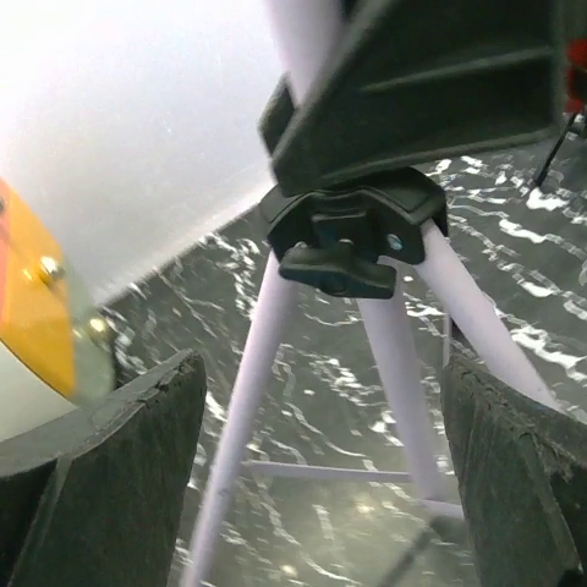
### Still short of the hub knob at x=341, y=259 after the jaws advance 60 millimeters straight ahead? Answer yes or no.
no

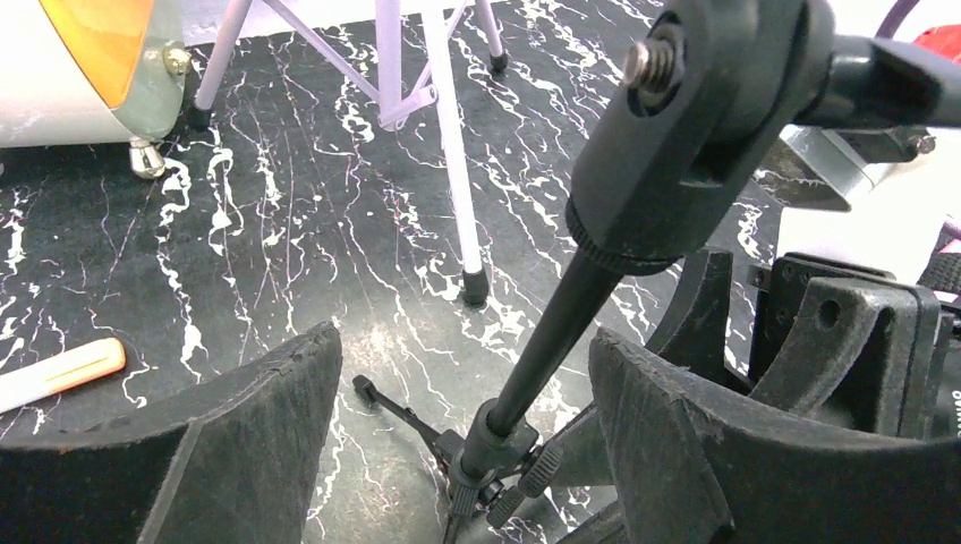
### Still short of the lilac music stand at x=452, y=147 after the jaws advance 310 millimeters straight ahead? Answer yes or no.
no

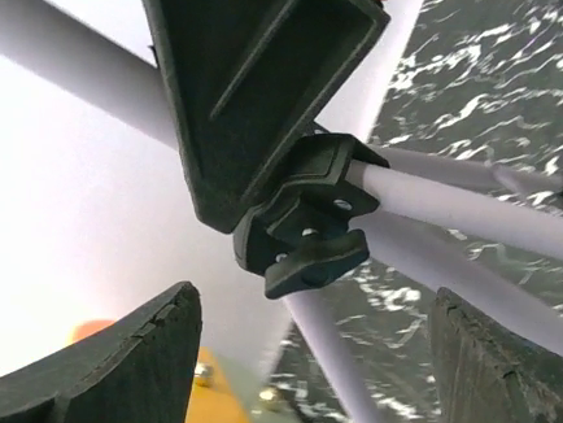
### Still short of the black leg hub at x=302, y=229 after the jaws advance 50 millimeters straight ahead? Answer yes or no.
no

